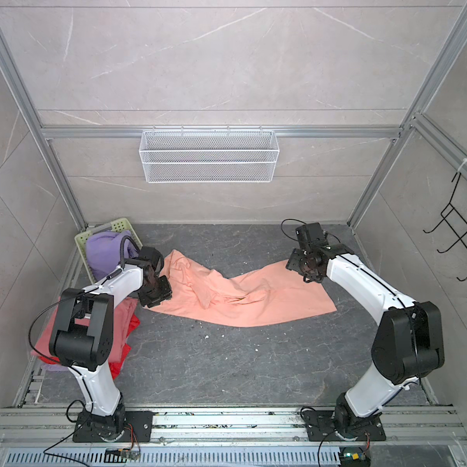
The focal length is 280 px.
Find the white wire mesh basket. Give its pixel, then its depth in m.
(167, 160), 0.953 m
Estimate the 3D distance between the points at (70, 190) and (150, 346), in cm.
68.3
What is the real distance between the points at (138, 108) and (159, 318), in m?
0.678
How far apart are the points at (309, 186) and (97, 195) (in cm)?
85.8
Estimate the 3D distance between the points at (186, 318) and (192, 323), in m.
0.029
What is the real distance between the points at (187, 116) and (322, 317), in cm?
79.5
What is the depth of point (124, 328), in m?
0.870
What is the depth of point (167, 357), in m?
0.870
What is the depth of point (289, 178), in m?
1.092
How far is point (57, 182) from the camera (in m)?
1.059
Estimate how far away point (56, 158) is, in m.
1.010
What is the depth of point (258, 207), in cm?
120.8
